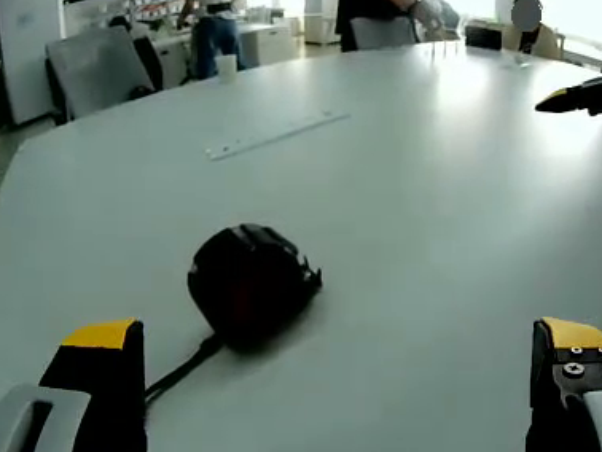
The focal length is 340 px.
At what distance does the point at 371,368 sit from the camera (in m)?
0.230

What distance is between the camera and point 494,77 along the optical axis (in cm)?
86.0

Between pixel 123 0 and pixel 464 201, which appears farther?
pixel 123 0

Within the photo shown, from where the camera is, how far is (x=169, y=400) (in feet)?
0.710

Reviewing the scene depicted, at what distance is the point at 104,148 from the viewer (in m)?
0.601

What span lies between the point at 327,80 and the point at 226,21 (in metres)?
1.795

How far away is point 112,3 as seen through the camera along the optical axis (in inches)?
156.94

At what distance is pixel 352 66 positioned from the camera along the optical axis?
3.303ft

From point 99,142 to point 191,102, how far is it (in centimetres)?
27.4

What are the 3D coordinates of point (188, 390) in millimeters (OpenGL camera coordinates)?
(-88, -128, -224)

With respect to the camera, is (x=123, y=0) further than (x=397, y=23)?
Yes

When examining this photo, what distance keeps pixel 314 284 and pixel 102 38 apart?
3.926ft

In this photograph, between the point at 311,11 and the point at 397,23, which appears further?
the point at 311,11

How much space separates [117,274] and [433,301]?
318 mm

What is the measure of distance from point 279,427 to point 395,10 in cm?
165.6

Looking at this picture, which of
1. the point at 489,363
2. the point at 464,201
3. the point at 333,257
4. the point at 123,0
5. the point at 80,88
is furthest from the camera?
the point at 123,0

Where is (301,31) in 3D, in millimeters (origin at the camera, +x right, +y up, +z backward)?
(-68, 3266, -4971)

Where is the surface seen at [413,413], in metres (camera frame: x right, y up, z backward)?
(0.070, -0.133, -0.196)

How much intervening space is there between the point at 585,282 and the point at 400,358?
207 mm

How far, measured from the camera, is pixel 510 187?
38.8 cm

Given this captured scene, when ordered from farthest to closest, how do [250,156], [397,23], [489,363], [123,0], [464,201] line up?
[123,0] > [397,23] > [250,156] > [464,201] > [489,363]

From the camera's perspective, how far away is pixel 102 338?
9.1cm

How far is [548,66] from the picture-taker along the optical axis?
1067mm
